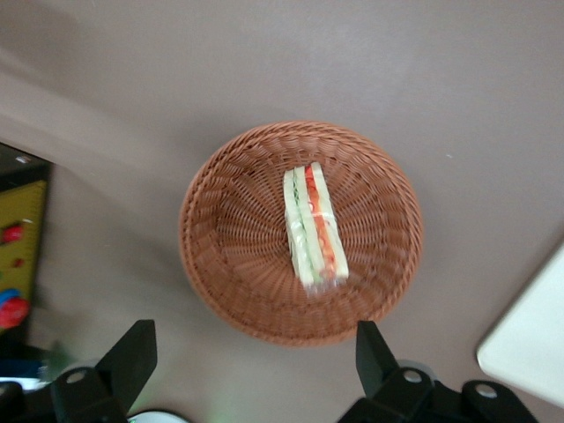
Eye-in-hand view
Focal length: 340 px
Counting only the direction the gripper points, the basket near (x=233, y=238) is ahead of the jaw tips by 0.29 metres.
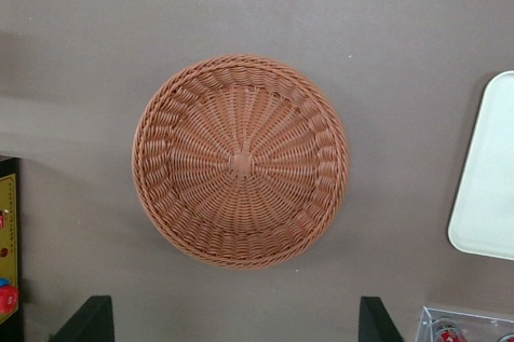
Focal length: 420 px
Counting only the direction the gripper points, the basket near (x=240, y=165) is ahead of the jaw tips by 0.45 metres.
